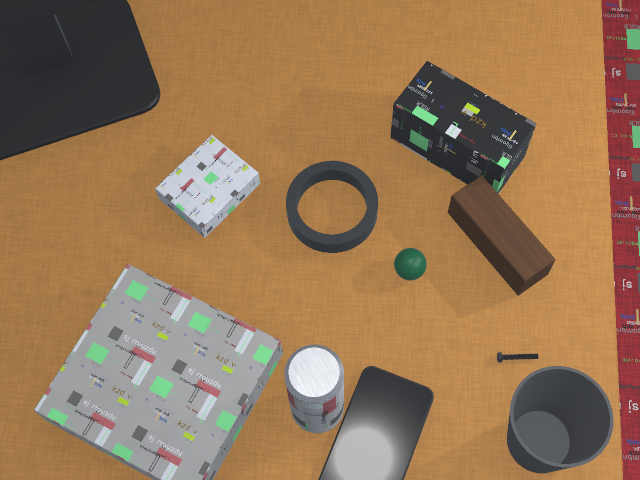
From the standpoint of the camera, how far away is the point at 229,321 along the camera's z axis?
98.9 cm

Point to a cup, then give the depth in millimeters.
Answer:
[558,420], 987 millimeters

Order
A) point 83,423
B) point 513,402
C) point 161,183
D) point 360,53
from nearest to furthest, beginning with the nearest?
point 513,402 → point 83,423 → point 161,183 → point 360,53

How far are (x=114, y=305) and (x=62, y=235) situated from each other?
0.430ft

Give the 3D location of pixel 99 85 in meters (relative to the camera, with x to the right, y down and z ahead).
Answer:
(-0.253, -0.177, 1.142)

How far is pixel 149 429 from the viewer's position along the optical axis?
3.111 feet

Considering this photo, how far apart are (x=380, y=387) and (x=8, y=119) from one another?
51.7cm

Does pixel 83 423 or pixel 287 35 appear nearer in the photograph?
pixel 83 423

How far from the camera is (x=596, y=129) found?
1118mm

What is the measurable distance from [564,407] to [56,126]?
62.7 centimetres

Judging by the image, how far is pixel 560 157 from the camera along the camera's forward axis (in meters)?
1.106

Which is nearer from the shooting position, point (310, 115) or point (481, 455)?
point (481, 455)

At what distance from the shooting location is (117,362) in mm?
975

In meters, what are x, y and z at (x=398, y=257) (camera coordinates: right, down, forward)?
(0.081, 0.018, 1.033)

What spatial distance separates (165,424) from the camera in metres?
0.950

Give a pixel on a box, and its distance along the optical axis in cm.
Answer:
(161, 380), 96.7 cm

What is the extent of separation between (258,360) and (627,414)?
3.841 ft

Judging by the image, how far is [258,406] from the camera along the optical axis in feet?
3.290

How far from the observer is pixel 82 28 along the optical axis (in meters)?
1.173
